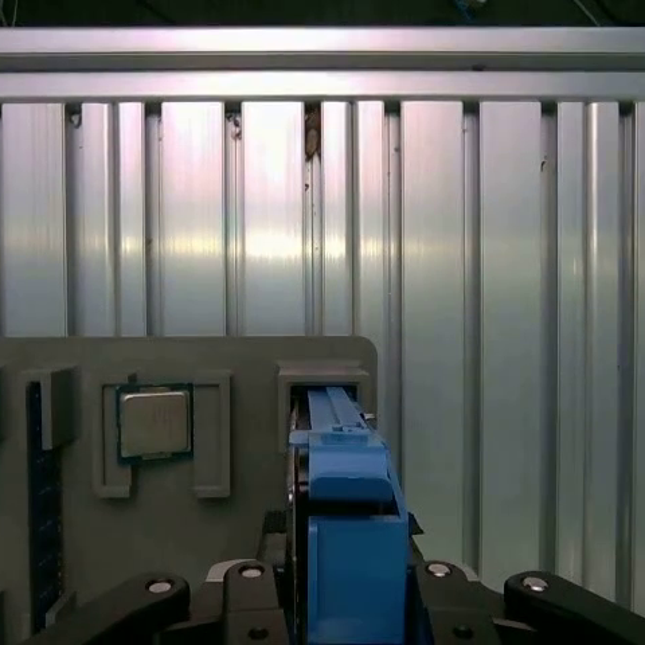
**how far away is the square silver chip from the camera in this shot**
around 25.2 cm

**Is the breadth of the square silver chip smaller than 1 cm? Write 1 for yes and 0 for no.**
0

